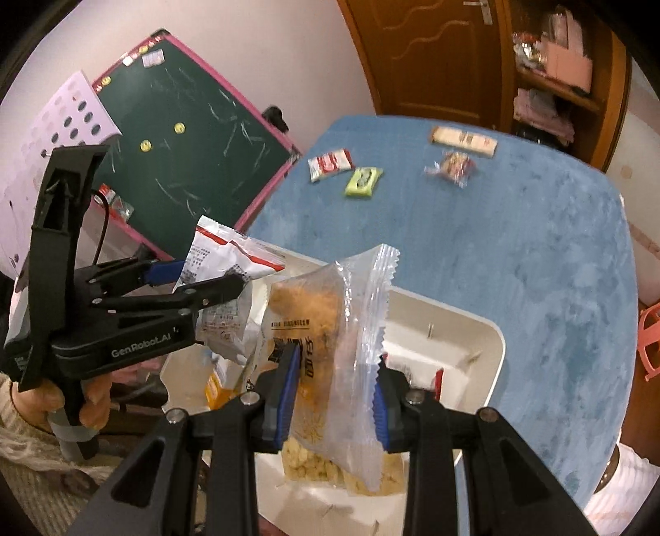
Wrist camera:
Q1. Depth reading at the spot at pixel (289, 141)? Give it in inches. Roughly is fine. Return JSON.
A1. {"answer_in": 28}

Q2. Where along the depth axis is the spot at pixel (263, 74), counting from the camera? Give it in inches. Roughly is fine. Return JSON.
A2. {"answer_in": 30}

Q3. Between the spot at pixel (222, 429) and the spot at pixel (509, 239), which is at greater depth? Return JSON.
A3. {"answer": "spot at pixel (509, 239)"}

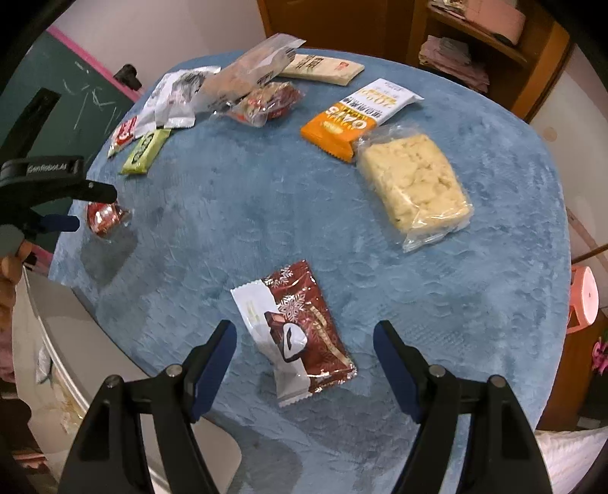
Q4. Depth reading at the spot at pixel (129, 151)? Give it in inches. Roughly is fine. Return JSON.
A4. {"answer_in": 9}

Q5. Where along the depth axis is the spot at pixel (439, 293), counting from the camera? Give it in inches. Roughly is fine. Return JSON.
A5. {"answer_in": 5}

Q6. Between the spot at pixel (491, 281) and the spot at pixel (480, 123), which is at greater depth? Return JSON.
A6. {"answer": "spot at pixel (480, 123)"}

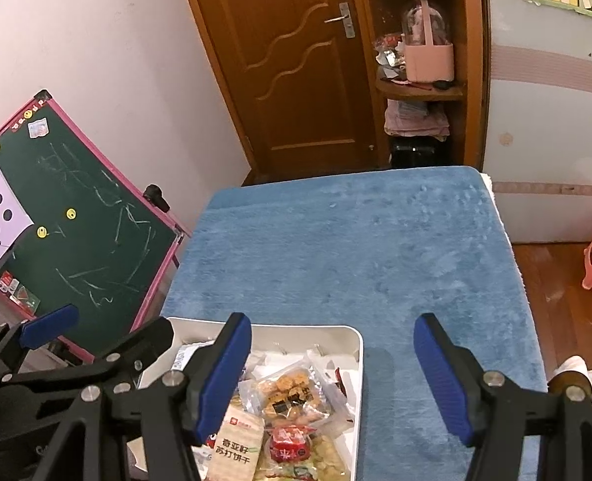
Q7. Depth reading at the spot at pixel (293, 468)? Give it in inches. Roughly is fine. Return JSON.
A7. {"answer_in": 11}

Q8. Where along the depth axis is the spot at pixel (135, 135), counting from the camera? Give it in inches. Roughly is fine. Return JSON.
A8. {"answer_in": 43}

Q9. Between the spot at pixel (453, 183) and the spot at pixel (263, 35), which is at greater depth? Return JSON.
A9. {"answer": "spot at pixel (263, 35)"}

